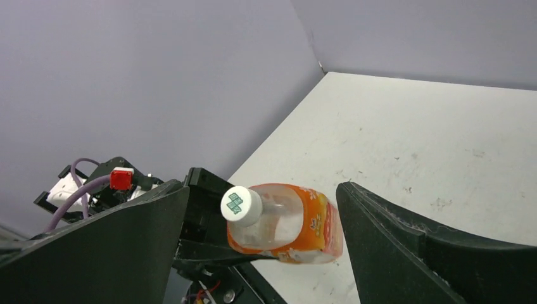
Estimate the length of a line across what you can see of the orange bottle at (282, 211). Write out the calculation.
Physical size: about 7.3 cm
Edges: (282, 183), (282, 261)
Apparent size = 261 - 183 = 78 px
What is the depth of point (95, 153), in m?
0.716
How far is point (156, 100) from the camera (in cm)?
76.7
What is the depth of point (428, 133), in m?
0.668
